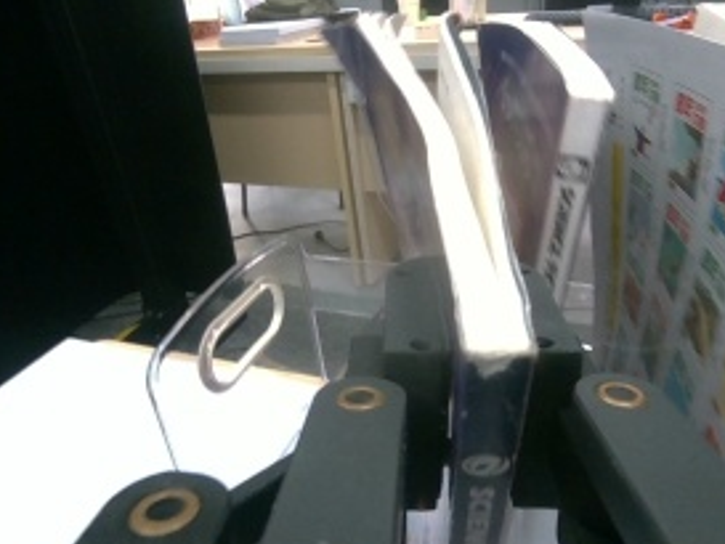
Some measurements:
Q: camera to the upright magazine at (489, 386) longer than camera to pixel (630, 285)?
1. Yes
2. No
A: 2
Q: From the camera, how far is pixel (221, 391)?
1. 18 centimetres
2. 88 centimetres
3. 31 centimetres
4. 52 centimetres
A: 3
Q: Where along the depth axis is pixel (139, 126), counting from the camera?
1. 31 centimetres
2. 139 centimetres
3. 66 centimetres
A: 2
